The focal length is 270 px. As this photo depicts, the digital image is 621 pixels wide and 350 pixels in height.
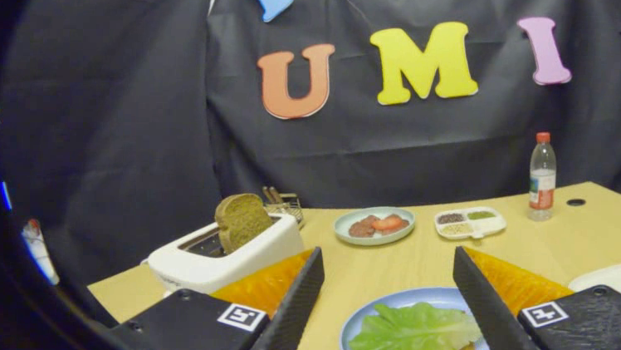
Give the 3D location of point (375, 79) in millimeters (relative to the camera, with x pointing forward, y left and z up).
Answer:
(869, -219, 386)

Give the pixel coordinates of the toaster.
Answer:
(223, 258)

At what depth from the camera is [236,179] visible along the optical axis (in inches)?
45.12

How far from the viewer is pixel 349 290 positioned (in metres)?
0.425

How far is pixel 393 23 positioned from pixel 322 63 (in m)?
0.322

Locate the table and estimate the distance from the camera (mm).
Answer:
[588, 229], 311 mm

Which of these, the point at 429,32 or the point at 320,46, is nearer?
the point at 429,32

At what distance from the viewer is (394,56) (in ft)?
2.694

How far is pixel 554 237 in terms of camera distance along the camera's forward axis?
355mm

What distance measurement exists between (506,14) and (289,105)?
93.0 cm

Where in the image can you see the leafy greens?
[413, 335]

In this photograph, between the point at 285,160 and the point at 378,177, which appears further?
the point at 285,160

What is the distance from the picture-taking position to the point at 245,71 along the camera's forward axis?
1.036 metres

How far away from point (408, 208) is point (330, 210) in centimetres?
25.3

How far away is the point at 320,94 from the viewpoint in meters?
0.956

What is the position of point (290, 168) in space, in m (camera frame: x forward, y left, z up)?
(1.046, 0.080, 0.027)

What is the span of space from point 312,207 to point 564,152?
99.2cm

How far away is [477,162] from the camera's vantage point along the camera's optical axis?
2.530ft

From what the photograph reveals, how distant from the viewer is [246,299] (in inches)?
4.10
